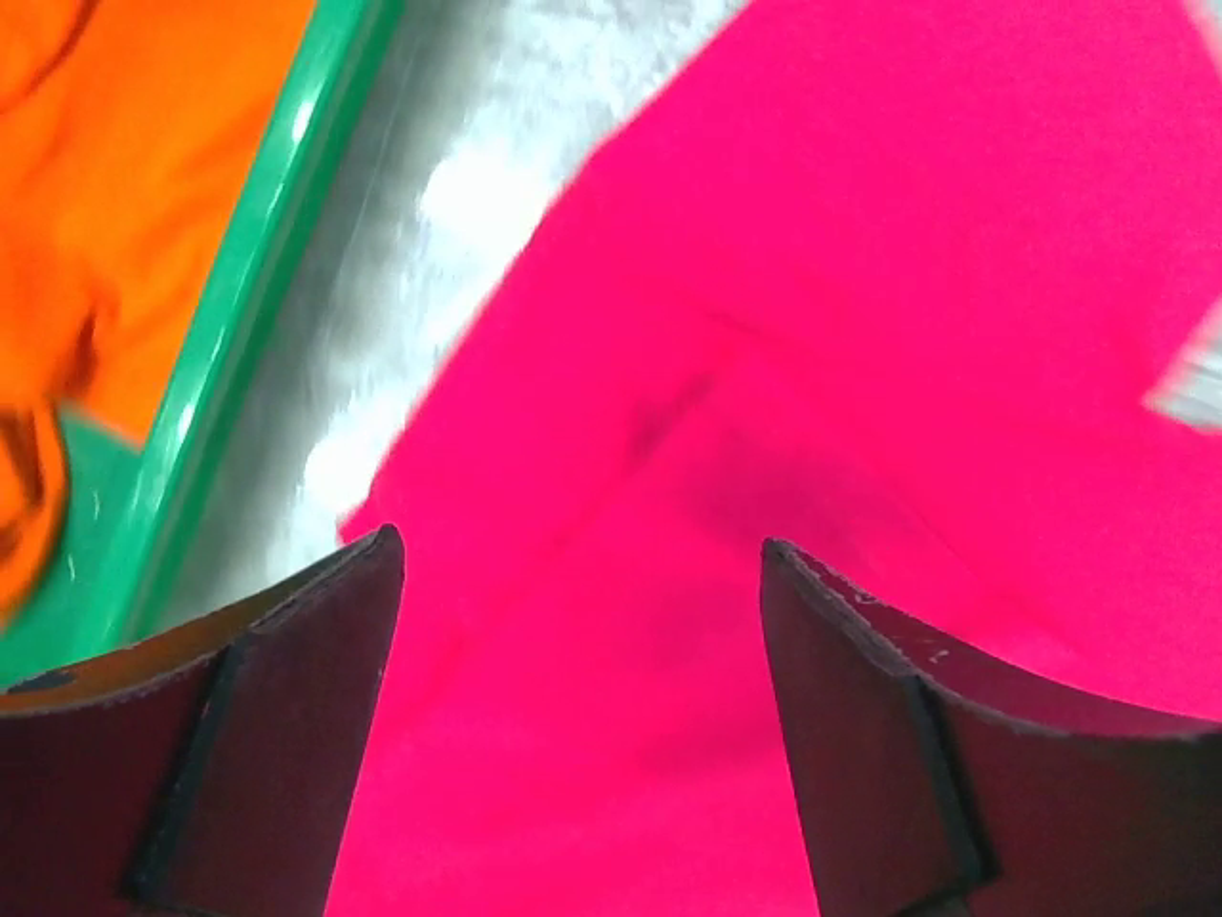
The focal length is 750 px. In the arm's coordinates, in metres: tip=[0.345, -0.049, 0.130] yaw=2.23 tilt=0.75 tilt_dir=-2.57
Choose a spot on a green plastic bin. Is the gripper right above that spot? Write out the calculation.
Green plastic bin: pixel (134, 501)
Spot straight below the gripper: (569, 470)
Error right in the image ≈ -0.118 m
Error up in the image ≈ -0.001 m
Image right, in the arm's axes = (cos(yaw), sin(yaw)) = (cos(2.23), sin(2.23)) = (-0.612, 0.790)
Image up, in the arm's axes = (-sin(yaw), cos(yaw)) = (-0.790, -0.612)
Move = error right × image right + error up × image up = -0.118 × (-0.612, 0.790) + (-0.001) × (-0.790, -0.612) = (0.073, -0.093) m
New position = tip + move = (0.345, -0.049) + (0.073, -0.093) = (0.418, -0.142) m
Length of the move = √(0.073² + (-0.093)²) = 0.118 m
Lined up (within 0.02 m)? 0.118 ≥ 0.02, so no
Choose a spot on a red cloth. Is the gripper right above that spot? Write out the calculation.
Red cloth: pixel (860, 306)
Spot straight below the gripper: (569, 470)
Error right in the image ≈ 0.100 m
Error up in the image ≈ 0.057 m
Image right, in the arm's axes = (cos(yaw), sin(yaw)) = (cos(2.23), sin(2.23)) = (-0.612, 0.790)
Image up, in the arm's axes = (-sin(yaw), cos(yaw)) = (-0.790, -0.612)
Move = error right × image right + error up × image up = 0.100 × (-0.612, 0.790) + 0.057 × (-0.790, -0.612) = (-0.106, 0.044) m
New position = tip + move = (0.345, -0.049) + (-0.106, 0.044) = (0.239, -0.005) m
Length of the move = √((-0.106)² + 0.044²) = 0.115 m
Lined up (within 0.02 m)? 0.115 ≥ 0.02, so no
